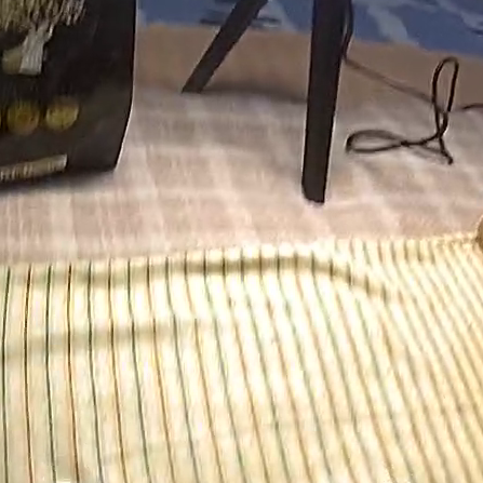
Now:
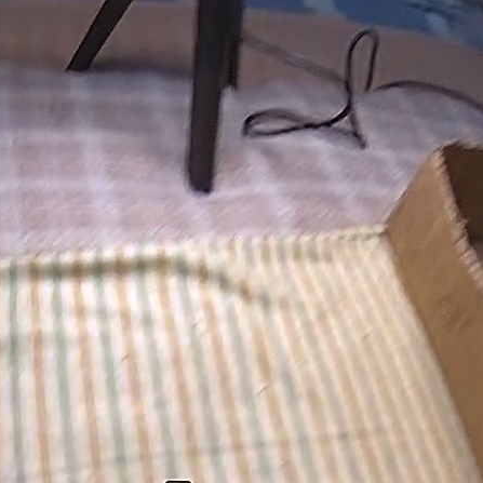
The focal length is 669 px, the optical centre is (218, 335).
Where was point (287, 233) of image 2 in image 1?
[396, 238]
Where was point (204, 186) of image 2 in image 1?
[318, 197]
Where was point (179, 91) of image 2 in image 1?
[287, 112]
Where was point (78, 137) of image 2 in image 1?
[203, 152]
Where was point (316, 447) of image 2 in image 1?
[437, 417]
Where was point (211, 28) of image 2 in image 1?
[322, 55]
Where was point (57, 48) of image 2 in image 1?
[170, 71]
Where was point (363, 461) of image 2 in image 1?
[476, 430]
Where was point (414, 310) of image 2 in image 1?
out of view
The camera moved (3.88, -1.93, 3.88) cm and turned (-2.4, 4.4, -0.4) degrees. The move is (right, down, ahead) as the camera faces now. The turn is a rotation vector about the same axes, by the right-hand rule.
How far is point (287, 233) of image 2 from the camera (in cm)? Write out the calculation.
Same point in image 1: (396, 238)
Lens distortion: too large to triangulate
Estimated depth: about 34.3 cm
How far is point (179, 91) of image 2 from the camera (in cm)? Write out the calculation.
Same point in image 1: (287, 112)
Lens distortion: too large to triangulate
Estimated depth: about 40.0 cm
